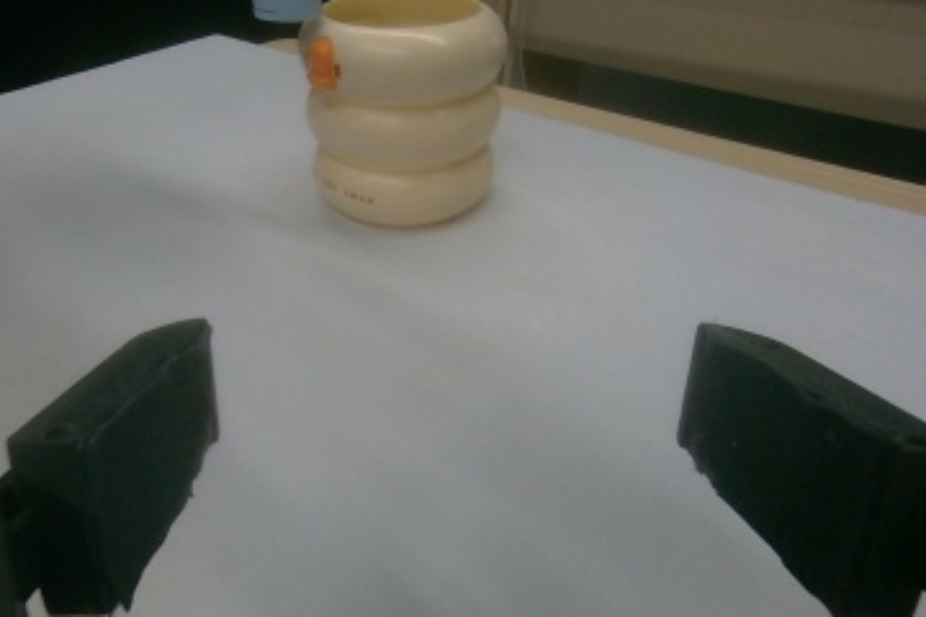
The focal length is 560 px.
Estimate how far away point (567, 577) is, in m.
0.163
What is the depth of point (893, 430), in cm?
6.2
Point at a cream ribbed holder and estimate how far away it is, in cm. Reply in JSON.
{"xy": [402, 57], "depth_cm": 24.6}
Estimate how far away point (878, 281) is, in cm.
26.7
